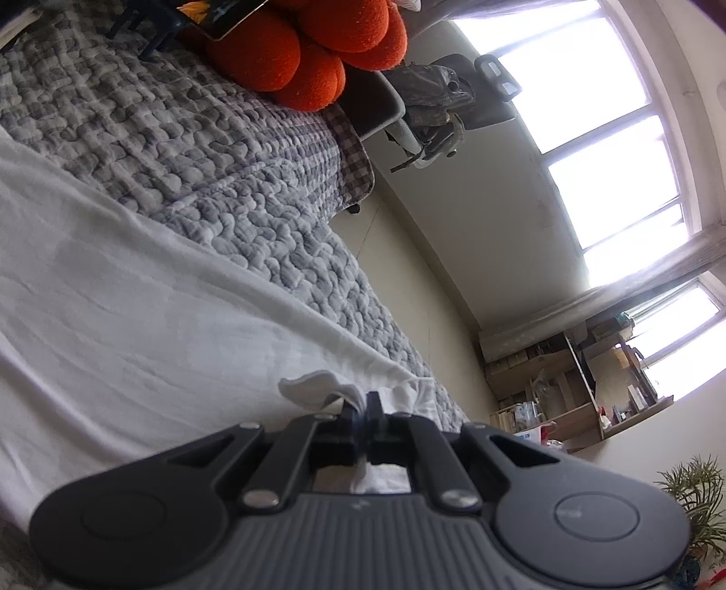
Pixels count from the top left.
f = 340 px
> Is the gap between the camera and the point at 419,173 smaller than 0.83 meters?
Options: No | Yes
No
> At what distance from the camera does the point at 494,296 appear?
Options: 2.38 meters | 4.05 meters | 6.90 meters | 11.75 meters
2.38 meters
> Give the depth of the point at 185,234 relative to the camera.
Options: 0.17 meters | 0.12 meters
0.17 meters
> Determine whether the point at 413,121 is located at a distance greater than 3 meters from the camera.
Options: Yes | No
No
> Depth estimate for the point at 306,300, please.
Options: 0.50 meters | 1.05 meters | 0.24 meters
0.24 meters
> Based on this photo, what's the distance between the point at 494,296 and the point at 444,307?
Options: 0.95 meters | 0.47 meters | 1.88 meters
0.47 meters
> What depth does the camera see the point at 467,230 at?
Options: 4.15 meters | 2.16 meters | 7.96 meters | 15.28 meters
2.16 meters
